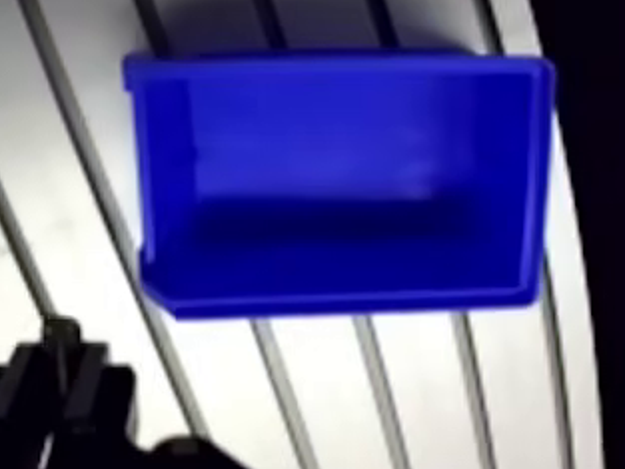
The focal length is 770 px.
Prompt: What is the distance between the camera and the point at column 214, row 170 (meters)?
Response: 0.356

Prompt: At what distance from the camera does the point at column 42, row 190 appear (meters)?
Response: 0.349

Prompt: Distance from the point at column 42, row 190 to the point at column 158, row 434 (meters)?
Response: 0.145

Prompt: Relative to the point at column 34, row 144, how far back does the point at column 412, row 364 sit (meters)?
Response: 0.055

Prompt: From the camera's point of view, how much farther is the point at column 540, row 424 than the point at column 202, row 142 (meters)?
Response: 0.071

